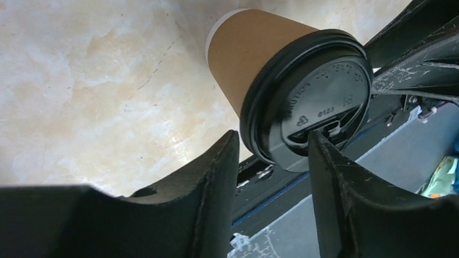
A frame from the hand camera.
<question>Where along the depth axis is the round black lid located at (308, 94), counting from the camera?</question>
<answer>147 millimetres</answer>
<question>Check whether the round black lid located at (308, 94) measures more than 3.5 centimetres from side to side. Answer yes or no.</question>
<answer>yes</answer>
